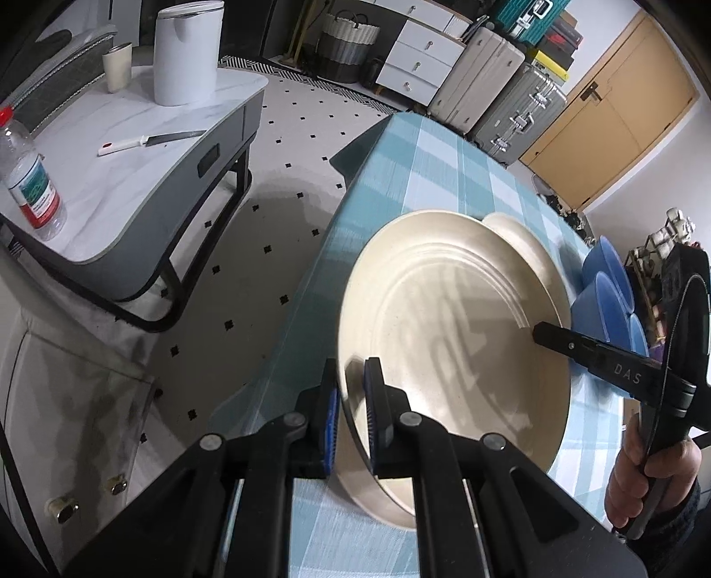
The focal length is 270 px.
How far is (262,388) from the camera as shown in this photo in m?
0.169

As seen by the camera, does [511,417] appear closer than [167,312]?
Yes

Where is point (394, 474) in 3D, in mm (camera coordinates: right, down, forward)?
(12, 53, 67)

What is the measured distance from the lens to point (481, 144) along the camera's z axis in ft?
4.460

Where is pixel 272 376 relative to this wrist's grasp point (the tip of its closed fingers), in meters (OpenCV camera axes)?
(-0.054, 0.020, 0.043)

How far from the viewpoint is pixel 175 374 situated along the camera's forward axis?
19.63 inches

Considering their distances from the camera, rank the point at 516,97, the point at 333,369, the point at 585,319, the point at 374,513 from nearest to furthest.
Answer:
the point at 333,369 < the point at 374,513 < the point at 585,319 < the point at 516,97

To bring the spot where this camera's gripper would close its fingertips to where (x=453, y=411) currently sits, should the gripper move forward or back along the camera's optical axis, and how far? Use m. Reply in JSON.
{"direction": "forward", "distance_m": 0.019}

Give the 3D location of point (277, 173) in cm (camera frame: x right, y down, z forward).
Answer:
(-25.1, -40.6, 81.9)

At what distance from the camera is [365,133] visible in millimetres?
454

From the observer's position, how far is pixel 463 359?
0.169m

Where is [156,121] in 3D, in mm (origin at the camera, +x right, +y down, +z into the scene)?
(-367, -325, 330)

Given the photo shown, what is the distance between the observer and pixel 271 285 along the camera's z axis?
66.4 centimetres

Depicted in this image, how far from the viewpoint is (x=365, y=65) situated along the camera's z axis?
122.1cm

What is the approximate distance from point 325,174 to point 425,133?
55.9 cm

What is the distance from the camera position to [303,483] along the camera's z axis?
14.9 centimetres

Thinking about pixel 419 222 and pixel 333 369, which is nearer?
pixel 333 369

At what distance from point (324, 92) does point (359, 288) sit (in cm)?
150.5

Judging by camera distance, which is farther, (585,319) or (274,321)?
(274,321)

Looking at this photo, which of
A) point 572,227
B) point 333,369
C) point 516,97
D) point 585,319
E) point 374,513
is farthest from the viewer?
point 572,227

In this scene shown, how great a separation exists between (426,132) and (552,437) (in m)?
0.460

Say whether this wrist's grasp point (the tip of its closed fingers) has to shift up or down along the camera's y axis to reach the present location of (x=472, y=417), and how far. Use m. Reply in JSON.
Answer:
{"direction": "down", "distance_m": 0.043}

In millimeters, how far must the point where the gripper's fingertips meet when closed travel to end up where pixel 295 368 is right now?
66

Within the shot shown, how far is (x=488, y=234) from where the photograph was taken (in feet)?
0.589

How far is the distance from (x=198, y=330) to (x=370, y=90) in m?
1.630

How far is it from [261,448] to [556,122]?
2448 mm

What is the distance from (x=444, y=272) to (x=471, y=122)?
5.341 feet
